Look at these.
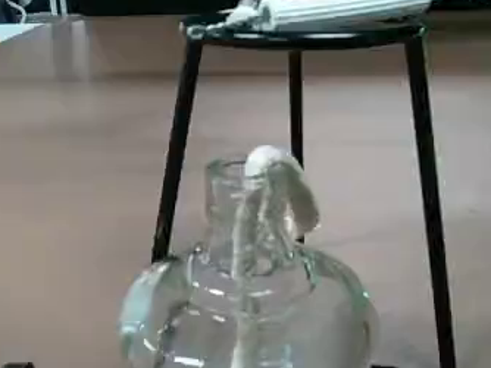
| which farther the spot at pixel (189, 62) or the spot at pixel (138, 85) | the spot at pixel (138, 85) |
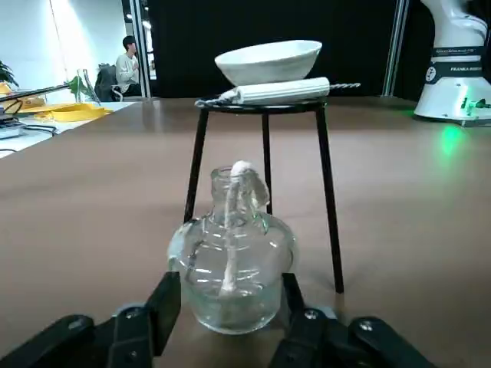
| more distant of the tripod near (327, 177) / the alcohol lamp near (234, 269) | the tripod |
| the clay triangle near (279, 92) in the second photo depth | 16.7 centimetres |
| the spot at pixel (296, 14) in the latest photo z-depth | 128.8 centimetres |
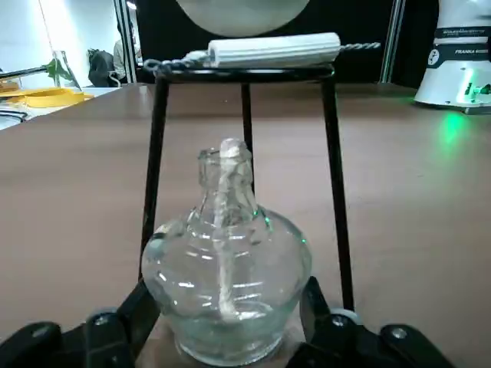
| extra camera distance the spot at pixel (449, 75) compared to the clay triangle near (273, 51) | 58.7 centimetres |
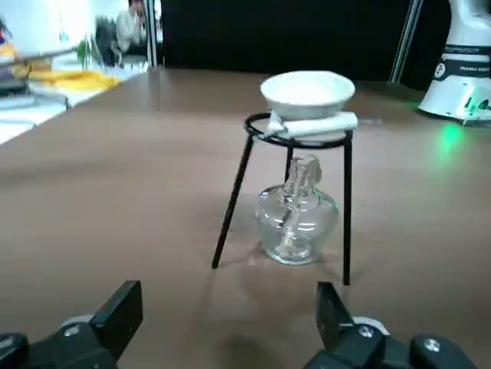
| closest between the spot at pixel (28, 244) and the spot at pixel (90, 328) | the spot at pixel (90, 328) |
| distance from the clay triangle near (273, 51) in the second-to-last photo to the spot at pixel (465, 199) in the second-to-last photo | 28.1 centimetres |
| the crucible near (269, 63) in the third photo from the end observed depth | 16.4 centimetres |
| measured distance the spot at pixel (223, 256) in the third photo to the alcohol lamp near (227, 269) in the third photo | 0.5 centimetres |
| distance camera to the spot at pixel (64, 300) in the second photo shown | 20.1 centimetres |
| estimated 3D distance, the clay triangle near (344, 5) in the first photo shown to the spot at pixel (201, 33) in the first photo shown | 4.4 centimetres |
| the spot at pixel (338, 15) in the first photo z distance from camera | 17.1 centimetres |
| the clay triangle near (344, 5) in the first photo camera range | 17.2 centimetres |
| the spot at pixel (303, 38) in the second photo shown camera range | 132.2 centimetres |
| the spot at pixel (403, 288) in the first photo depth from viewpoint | 27.0 centimetres |
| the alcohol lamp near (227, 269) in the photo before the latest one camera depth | 11.7 centimetres |
